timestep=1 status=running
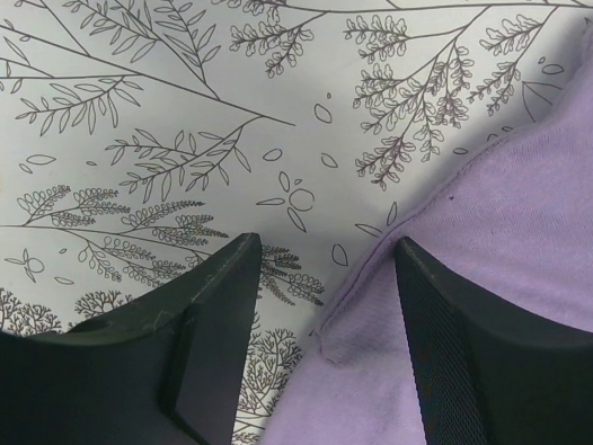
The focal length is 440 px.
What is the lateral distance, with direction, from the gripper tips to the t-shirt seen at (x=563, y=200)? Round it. right 8 cm
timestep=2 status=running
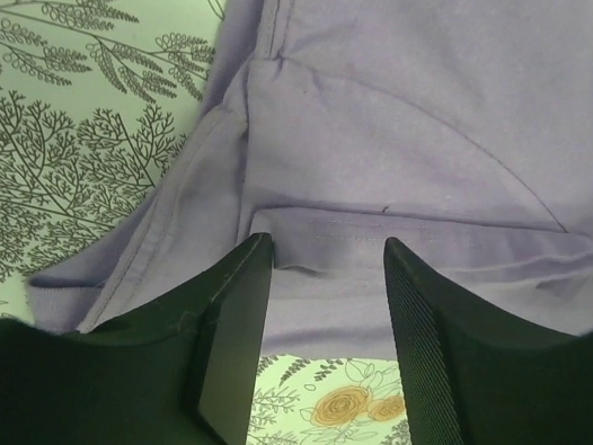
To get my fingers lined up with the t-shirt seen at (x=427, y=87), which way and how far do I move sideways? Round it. right 4 cm
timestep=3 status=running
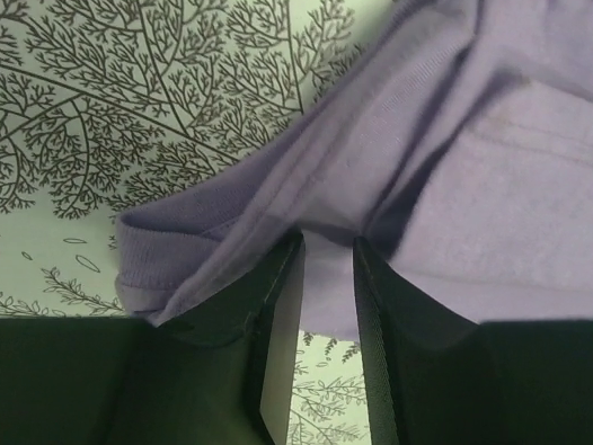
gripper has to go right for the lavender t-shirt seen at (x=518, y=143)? yes
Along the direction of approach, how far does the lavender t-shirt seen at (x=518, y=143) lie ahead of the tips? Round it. around 2 cm
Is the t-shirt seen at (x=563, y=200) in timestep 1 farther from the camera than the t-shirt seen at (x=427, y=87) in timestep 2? no
